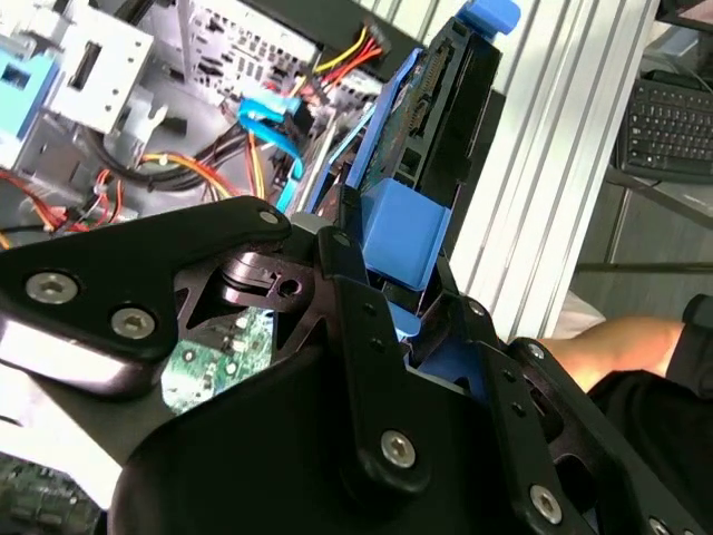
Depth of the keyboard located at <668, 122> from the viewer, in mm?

About 719 mm

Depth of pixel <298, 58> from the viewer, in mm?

About 294 mm

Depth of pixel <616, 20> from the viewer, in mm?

About 586 mm

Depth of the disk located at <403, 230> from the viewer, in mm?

About 143 mm

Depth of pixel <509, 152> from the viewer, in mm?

About 531 mm

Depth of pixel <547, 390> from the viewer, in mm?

About 109 mm

